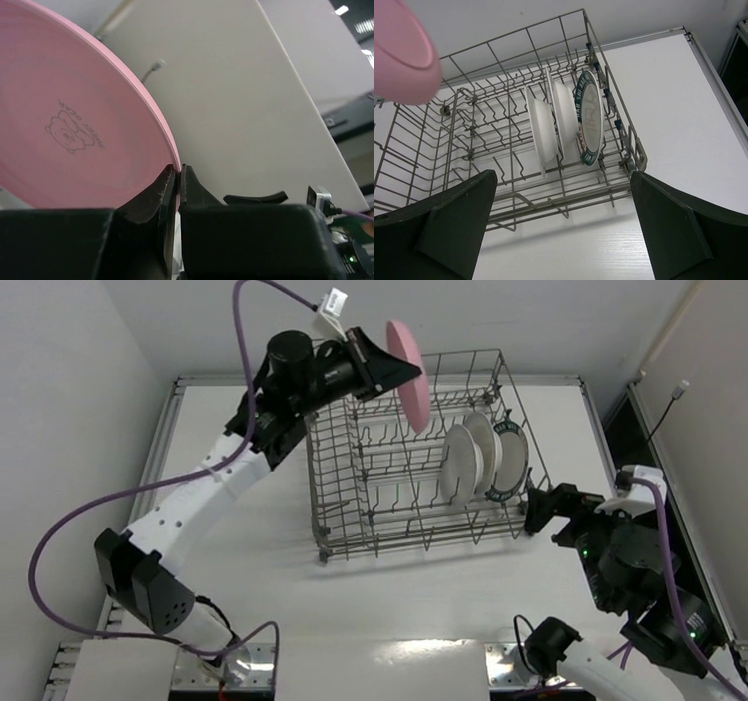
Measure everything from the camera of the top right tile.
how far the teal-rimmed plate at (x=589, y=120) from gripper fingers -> I'd put it at 32.6 cm.
